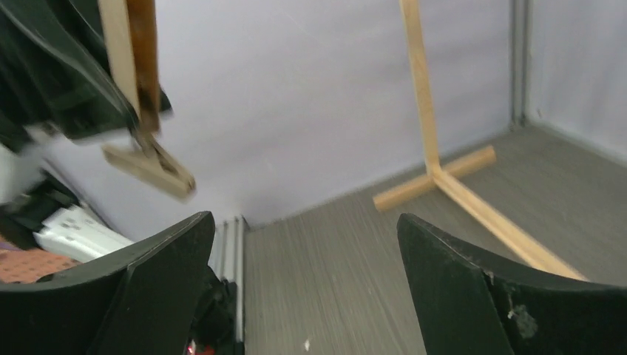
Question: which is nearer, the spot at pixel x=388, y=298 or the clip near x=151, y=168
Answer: The clip near x=151, y=168

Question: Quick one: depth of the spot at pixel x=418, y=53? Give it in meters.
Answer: 0.523 meters

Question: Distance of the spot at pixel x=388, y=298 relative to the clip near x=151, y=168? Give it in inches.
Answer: 16.4 inches

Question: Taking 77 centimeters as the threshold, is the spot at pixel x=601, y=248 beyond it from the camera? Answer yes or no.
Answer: No

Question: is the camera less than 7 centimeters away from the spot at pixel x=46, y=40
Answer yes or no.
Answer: No

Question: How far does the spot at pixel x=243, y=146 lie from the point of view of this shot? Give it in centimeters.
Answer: 71.8 centimeters

